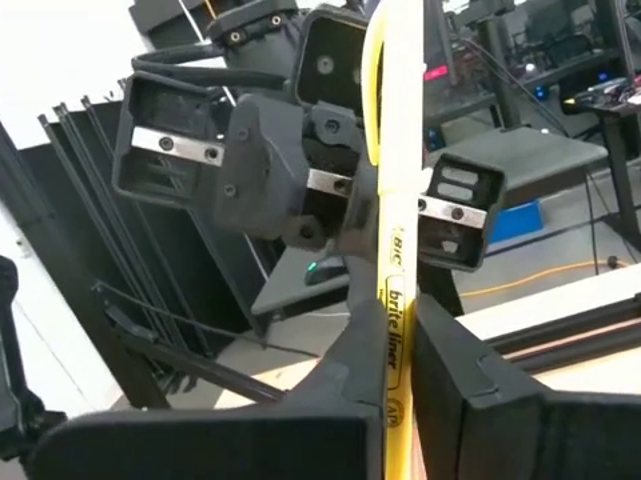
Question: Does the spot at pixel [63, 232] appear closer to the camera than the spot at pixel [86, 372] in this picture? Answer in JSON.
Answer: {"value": true}

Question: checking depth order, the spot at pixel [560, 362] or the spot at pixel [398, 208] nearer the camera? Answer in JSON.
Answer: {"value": "spot at pixel [398, 208]"}

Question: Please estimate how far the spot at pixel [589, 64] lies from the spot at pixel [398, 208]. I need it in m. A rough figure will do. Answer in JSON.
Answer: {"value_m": 4.0}

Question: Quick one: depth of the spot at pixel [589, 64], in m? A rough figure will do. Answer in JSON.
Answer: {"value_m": 3.2}

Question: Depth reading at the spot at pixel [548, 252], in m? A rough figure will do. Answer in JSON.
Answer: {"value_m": 2.5}

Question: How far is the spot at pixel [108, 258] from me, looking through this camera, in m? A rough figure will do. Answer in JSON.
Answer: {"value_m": 2.8}

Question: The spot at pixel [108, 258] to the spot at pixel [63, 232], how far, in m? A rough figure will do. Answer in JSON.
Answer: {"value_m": 2.5}

